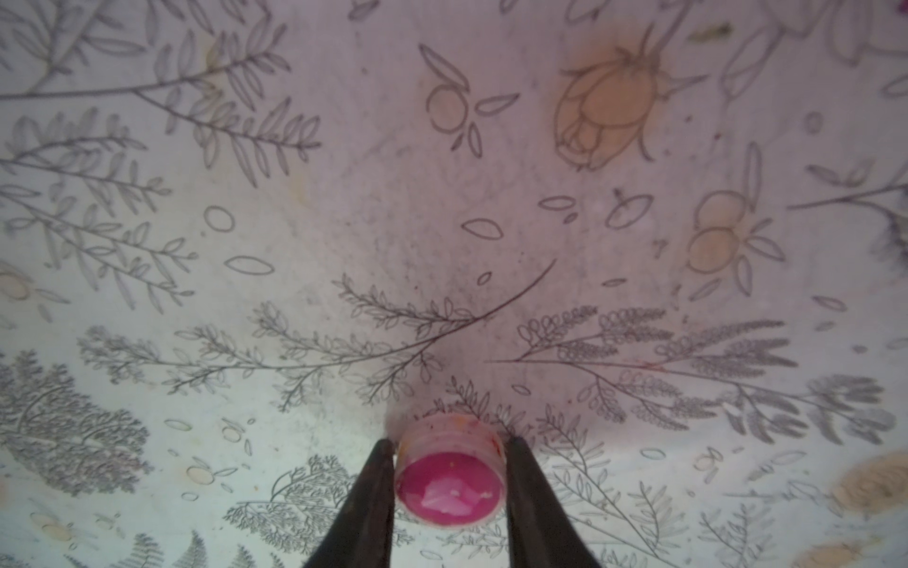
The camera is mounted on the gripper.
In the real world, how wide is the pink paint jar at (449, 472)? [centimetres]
2.8

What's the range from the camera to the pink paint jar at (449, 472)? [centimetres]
7.8

